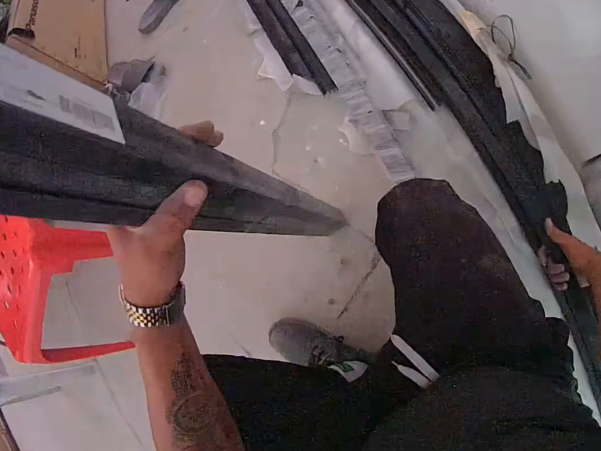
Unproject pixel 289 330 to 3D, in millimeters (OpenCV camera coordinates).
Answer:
(-29, 238, 766)

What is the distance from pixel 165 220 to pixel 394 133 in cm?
62.0

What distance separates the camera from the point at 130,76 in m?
0.956

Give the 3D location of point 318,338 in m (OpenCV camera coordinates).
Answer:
(0.036, 0.249, 0.741)

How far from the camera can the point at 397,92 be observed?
0.726 meters

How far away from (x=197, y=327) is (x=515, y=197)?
0.840 meters

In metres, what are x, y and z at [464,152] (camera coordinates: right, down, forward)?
(0.361, -0.162, 0.696)

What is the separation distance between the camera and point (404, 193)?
58.3cm

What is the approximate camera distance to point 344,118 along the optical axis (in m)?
0.778

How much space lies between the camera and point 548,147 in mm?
566

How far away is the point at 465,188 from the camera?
699 mm

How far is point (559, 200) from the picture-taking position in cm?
56.0

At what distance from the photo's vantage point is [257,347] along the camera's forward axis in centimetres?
81.9

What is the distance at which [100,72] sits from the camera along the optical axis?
0.971m
